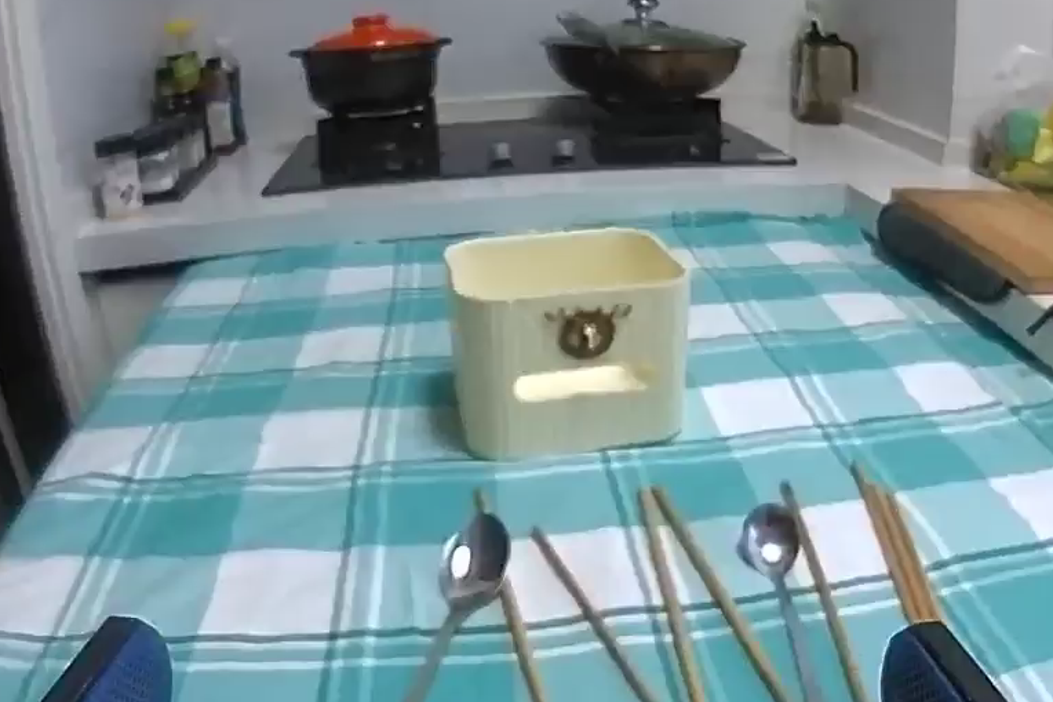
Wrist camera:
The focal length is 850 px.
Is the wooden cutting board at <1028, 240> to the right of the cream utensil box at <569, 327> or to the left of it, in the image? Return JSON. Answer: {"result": "right"}
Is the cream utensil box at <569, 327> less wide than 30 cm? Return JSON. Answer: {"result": true}
